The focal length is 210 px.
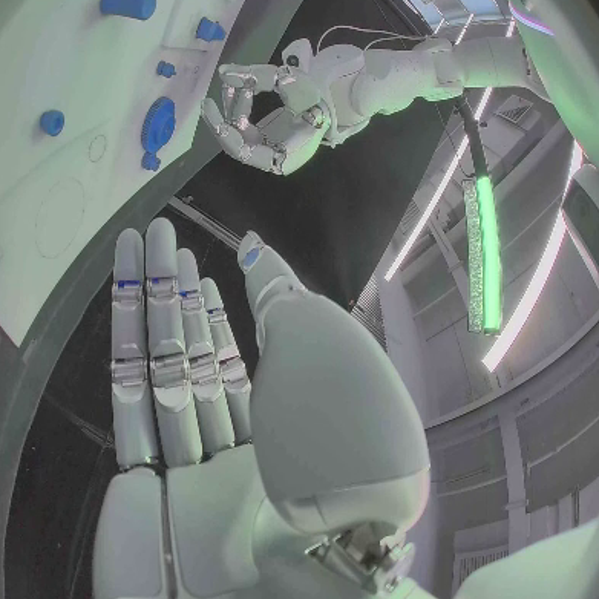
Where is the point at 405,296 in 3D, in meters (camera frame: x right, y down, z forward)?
(1.474, -0.051, 2.712)

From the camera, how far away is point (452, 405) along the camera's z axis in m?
2.040

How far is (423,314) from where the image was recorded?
2.677m

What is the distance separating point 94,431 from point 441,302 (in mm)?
3397

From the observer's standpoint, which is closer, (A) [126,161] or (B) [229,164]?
(A) [126,161]

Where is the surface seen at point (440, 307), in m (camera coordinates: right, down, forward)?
(1.920, 0.051, 2.490)

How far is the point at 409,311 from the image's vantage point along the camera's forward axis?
2614 mm

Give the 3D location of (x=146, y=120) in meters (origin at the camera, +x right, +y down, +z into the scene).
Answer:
(-0.169, -0.173, 0.165)

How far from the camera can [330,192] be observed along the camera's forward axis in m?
1.017

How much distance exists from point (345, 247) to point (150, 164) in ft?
3.567

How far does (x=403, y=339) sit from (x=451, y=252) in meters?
1.001

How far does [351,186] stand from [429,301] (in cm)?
228.0

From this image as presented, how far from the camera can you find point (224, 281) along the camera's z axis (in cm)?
93.6

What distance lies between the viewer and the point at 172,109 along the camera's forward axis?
0.189 meters

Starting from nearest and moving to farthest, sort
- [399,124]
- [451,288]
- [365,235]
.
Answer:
[399,124], [365,235], [451,288]

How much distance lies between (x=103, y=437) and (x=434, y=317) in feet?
10.861

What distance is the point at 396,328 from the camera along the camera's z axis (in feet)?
6.882

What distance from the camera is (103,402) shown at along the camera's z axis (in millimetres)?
521

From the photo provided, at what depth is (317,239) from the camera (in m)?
1.150

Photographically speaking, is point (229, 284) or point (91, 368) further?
point (229, 284)

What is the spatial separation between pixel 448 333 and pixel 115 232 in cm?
307.7

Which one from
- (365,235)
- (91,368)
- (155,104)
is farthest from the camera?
(365,235)
